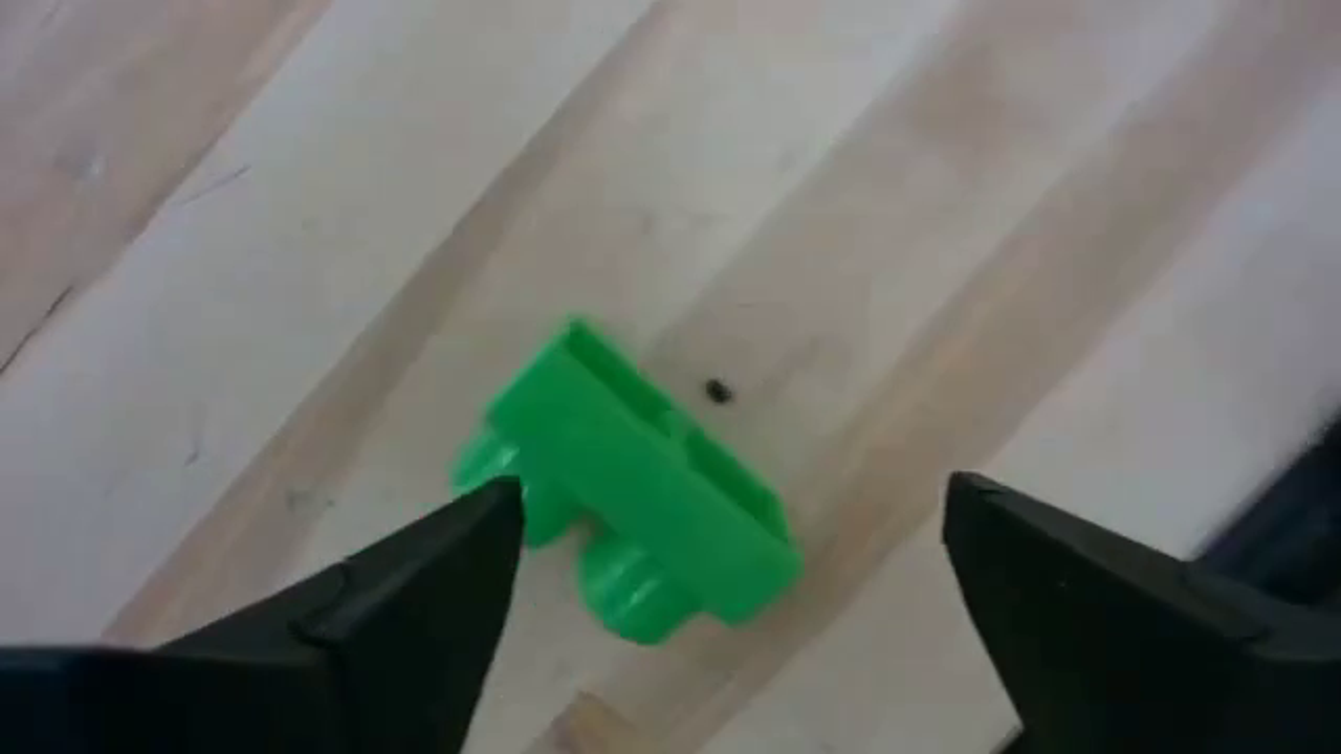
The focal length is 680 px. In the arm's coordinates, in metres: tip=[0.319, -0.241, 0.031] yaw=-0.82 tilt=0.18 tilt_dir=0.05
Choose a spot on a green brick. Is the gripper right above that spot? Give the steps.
Green brick: at (627, 503)
Going straight down, the gripper lands at: (728, 483)
Error right in the image ≈ -0.018 m
Error up in the image ≈ -0.001 m
Image right, in the arm's axes = (cos(yaw), sin(yaw)) = (cos(-0.82), sin(-0.82)) = (0.682, -0.731)
Image up, in the arm's axes = (-sin(yaw), cos(yaw)) = (0.731, 0.682)
Move = error right × image right + error up × image up = -0.018 × (0.682, -0.731) + (-0.001) × (0.731, 0.682) = (-0.013, 0.012) m
New position = tip + move = (0.319, -0.241) + (-0.013, 0.012) = (0.306, -0.229) m
Distance to move = √((-0.013)² + 0.012²) = 0.018 m
Lined up (within 0.02 m)? 0.018 < 0.02, so yes
